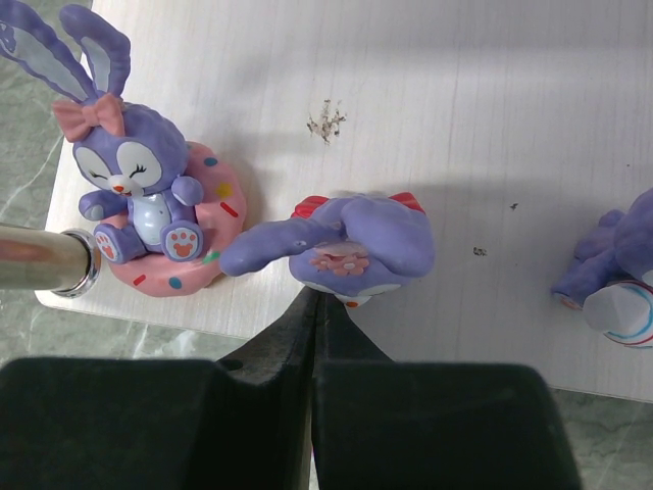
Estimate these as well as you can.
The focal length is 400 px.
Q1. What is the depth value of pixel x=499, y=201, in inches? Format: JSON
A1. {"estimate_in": 5.7}

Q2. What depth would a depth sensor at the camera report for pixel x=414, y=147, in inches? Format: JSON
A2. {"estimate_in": 6.1}

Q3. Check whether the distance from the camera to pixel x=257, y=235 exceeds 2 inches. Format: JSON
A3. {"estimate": true}

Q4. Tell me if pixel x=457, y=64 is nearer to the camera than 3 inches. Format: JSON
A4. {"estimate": false}

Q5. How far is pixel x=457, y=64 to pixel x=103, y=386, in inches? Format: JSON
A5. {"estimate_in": 6.4}

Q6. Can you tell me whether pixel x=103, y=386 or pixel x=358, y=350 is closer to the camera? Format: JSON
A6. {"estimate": "pixel x=103, y=386"}

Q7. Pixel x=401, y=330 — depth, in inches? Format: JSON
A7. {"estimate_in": 5.8}

